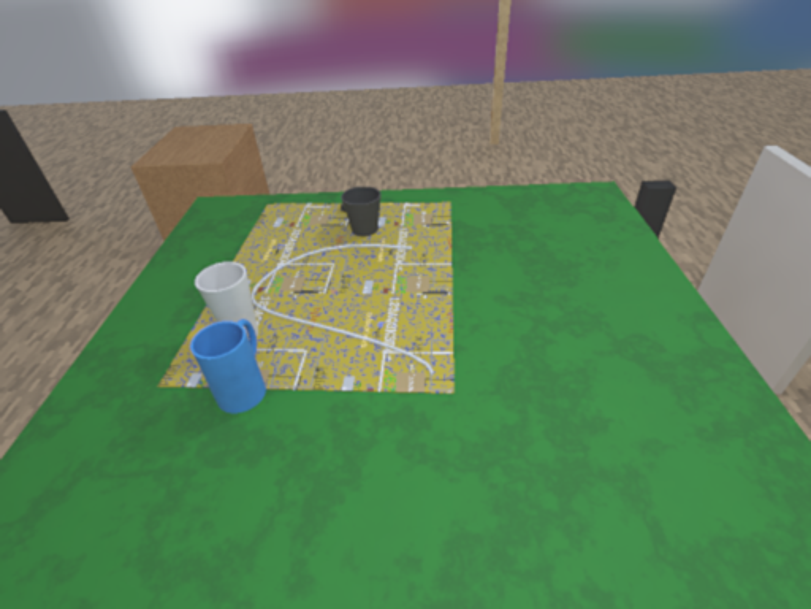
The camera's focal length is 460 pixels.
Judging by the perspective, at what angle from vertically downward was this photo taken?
About 50 deg.
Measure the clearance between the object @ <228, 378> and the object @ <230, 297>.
About 1.4 inches.
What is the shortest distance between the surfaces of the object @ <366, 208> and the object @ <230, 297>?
About 11.0 inches.
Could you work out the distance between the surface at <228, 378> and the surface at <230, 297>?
About 5.0 inches.
